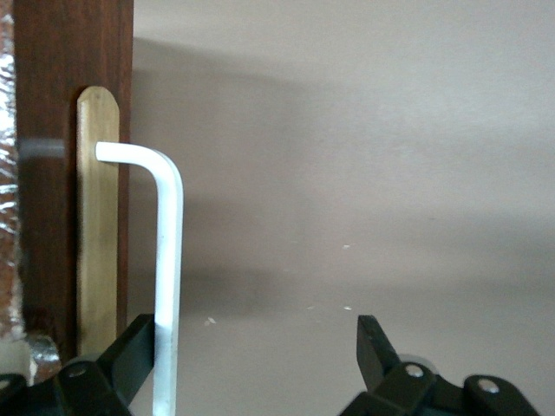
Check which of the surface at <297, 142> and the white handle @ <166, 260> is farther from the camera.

surface at <297, 142>

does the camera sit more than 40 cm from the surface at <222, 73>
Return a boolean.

False

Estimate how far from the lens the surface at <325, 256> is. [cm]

28.9

